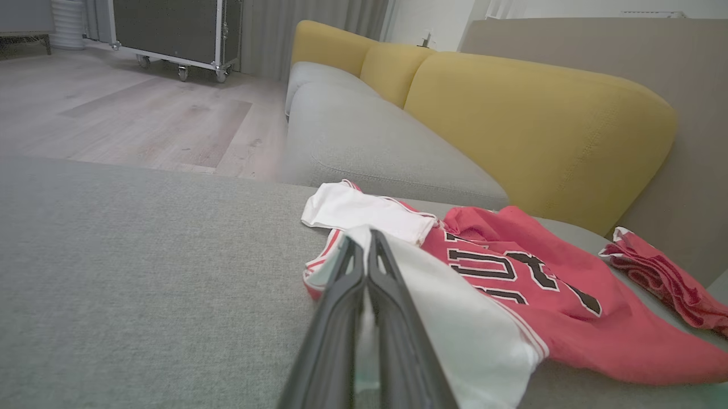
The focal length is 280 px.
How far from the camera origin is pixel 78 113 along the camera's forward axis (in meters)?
1.17

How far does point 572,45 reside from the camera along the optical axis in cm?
99.1

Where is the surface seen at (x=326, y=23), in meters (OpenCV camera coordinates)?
(-0.410, -2.093, 2.939)

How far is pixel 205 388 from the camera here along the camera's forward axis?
0.14 m

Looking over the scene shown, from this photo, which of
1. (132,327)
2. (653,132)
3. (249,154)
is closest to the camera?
(132,327)

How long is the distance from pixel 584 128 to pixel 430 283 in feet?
2.42

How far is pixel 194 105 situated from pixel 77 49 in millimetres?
1497

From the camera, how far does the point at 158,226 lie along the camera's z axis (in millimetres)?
231

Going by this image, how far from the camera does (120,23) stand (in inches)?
69.72

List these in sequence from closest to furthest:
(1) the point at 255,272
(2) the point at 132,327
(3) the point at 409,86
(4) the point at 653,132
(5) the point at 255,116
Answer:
(2) the point at 132,327 → (1) the point at 255,272 → (4) the point at 653,132 → (3) the point at 409,86 → (5) the point at 255,116

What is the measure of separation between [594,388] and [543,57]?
131.9 cm

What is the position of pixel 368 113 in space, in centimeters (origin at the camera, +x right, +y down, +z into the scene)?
(1.6, -36.6, 97.5)

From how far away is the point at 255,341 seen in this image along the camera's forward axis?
0.551 feet

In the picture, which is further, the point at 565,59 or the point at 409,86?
the point at 409,86

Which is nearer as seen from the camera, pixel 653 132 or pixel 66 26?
pixel 653 132

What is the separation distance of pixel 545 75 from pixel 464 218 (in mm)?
722

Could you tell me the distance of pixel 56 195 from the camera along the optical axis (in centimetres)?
23.9

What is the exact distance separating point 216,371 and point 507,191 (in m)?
0.82

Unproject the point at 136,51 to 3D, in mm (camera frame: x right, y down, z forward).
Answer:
(-1607, -1173, 1874)

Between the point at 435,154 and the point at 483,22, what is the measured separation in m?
1.24

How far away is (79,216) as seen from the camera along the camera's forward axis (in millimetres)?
221

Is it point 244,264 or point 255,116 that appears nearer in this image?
point 244,264

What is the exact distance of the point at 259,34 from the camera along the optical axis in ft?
9.40
